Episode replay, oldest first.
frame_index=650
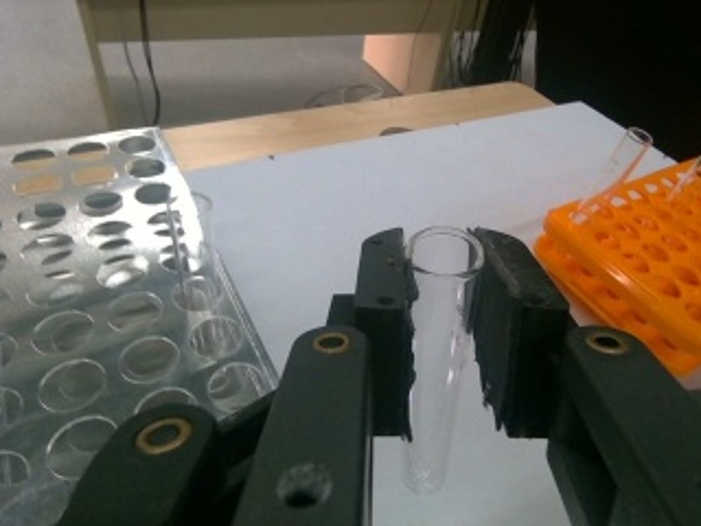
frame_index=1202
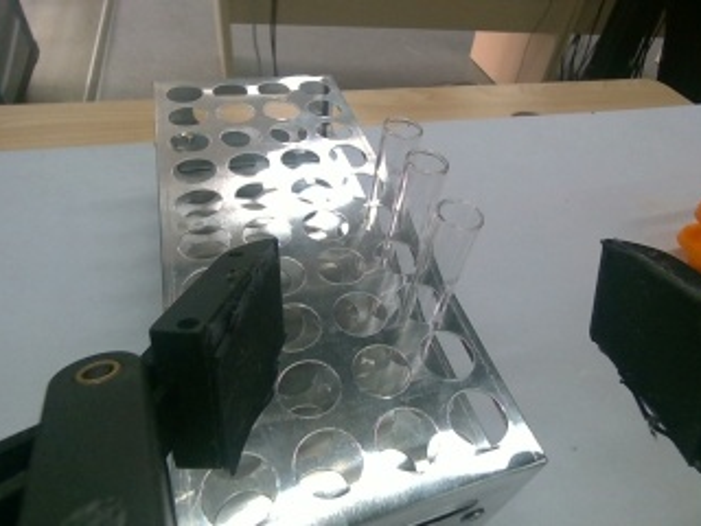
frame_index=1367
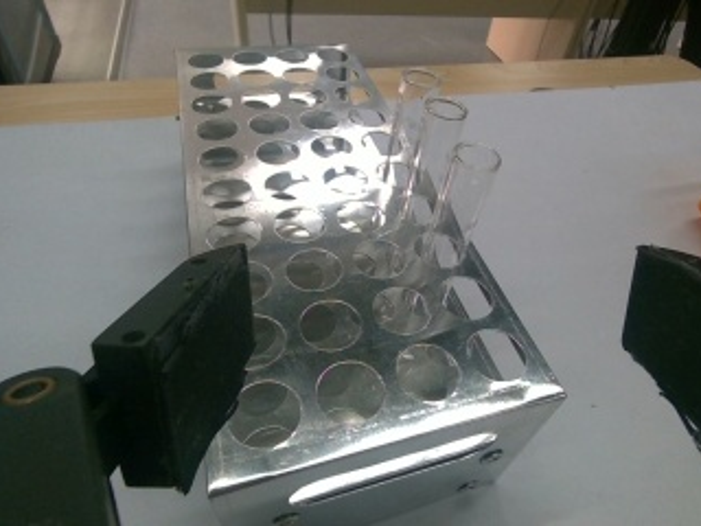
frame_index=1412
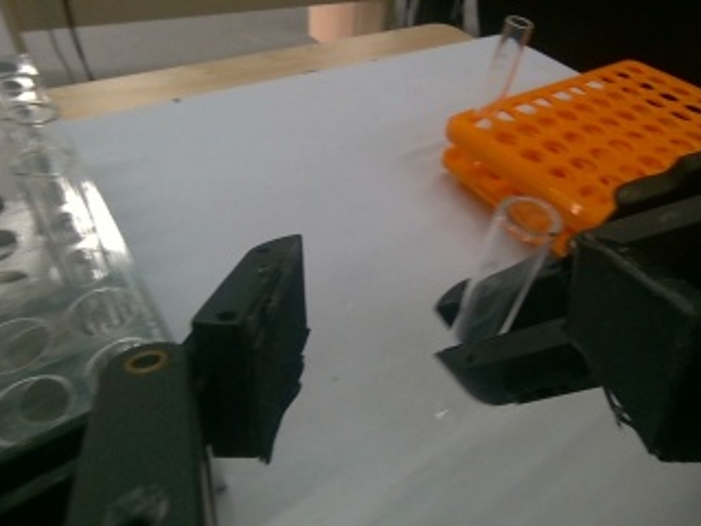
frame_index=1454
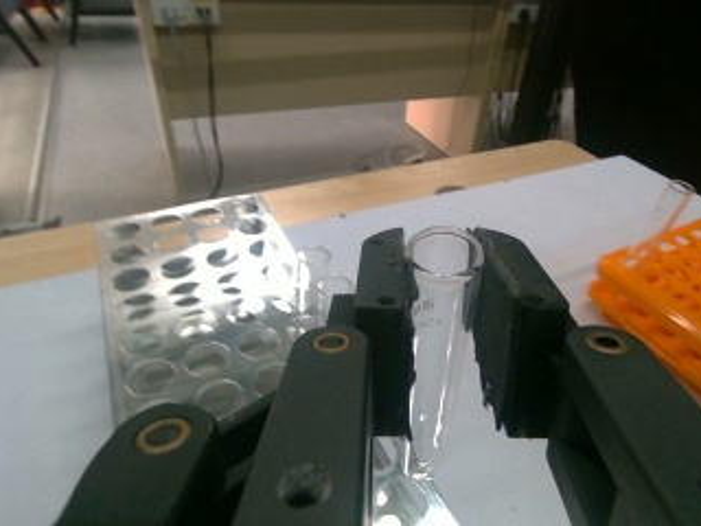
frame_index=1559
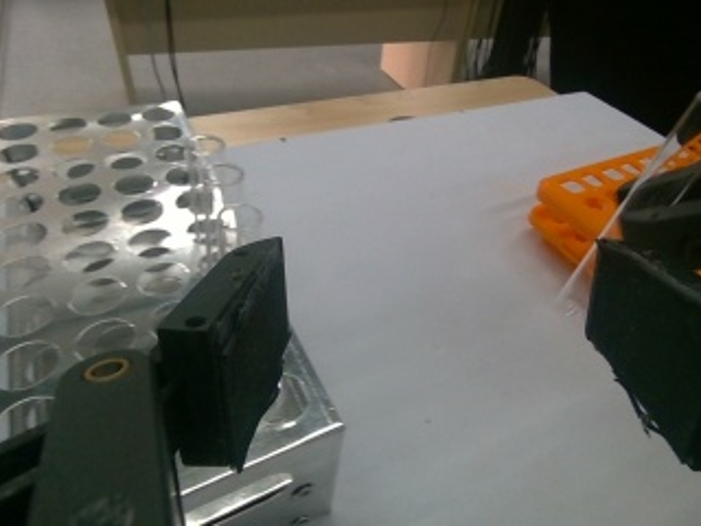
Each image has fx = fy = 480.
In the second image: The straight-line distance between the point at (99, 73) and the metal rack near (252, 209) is 193.7cm.
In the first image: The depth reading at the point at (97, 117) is 168.0cm.
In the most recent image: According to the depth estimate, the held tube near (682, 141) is 13.8cm from the camera.
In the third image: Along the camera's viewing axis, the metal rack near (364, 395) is 13.3cm out.
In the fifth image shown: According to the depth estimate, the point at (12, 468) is 25.4cm from the camera.
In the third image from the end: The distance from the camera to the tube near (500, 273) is 13.8cm.
